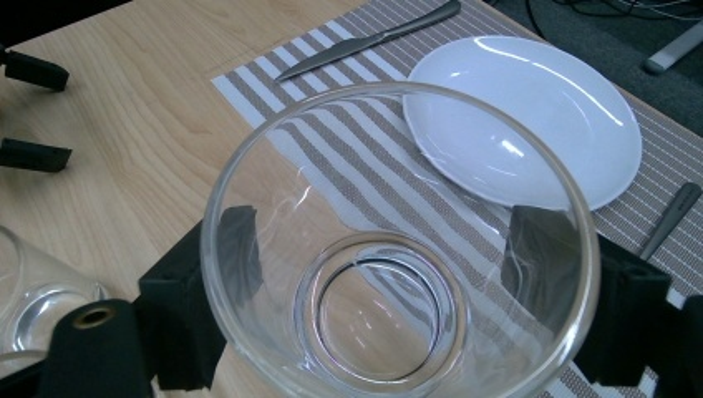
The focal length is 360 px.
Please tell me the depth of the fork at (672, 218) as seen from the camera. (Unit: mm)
280 mm
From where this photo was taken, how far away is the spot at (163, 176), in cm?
29.3 cm
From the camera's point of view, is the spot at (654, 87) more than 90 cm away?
yes
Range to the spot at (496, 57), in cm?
35.6 cm
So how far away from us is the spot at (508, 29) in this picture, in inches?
15.5 in
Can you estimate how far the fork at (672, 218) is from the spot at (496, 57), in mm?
204 mm
